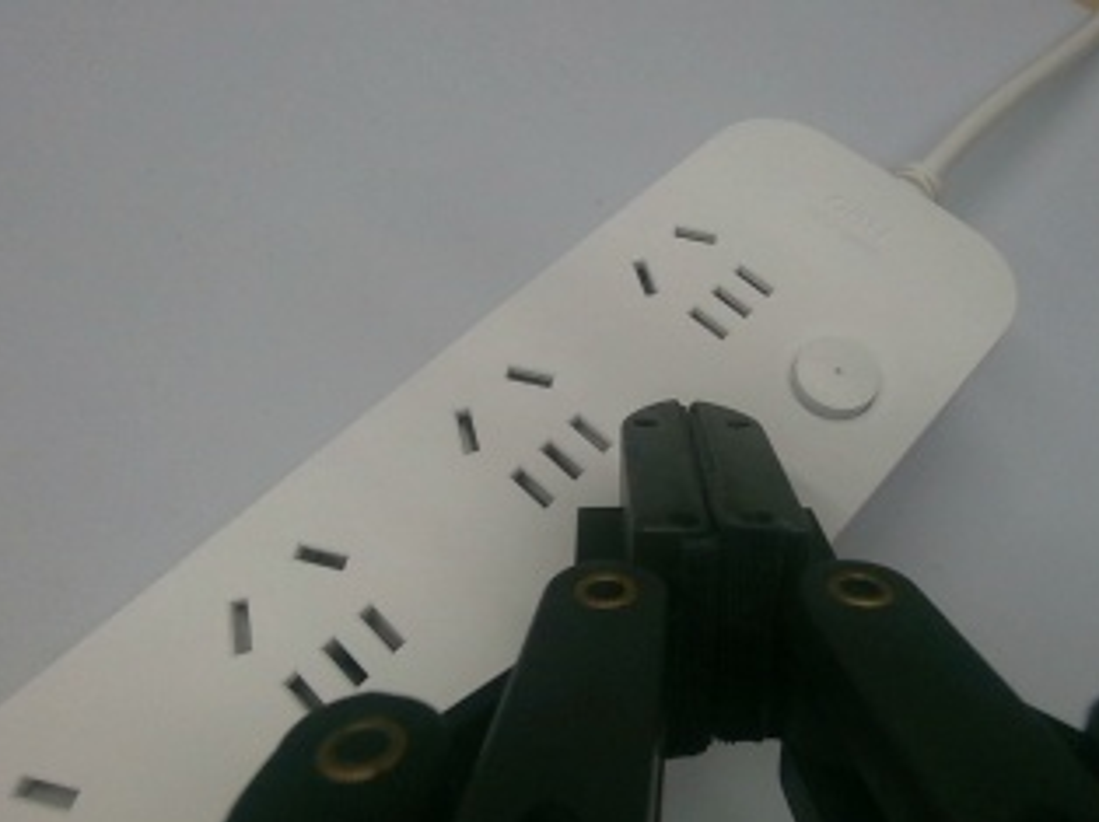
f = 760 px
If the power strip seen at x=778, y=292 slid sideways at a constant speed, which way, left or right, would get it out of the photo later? left
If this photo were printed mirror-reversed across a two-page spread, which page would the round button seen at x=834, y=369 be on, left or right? left
